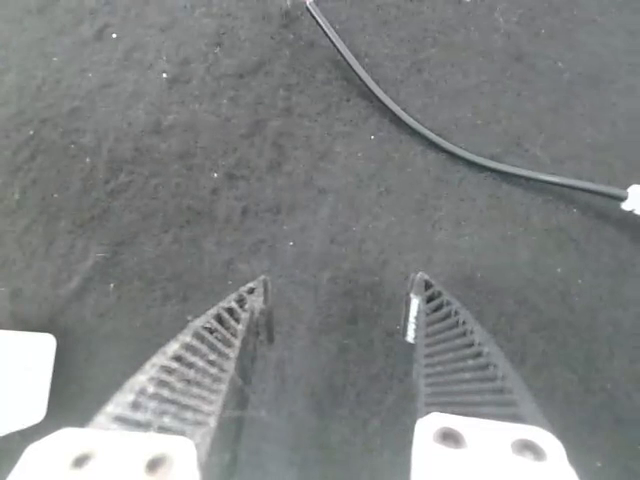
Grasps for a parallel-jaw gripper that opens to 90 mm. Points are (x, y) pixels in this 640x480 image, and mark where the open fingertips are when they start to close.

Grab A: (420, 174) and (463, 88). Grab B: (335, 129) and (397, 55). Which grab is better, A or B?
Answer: B

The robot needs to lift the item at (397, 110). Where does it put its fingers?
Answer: [[339, 152], [431, 62]]

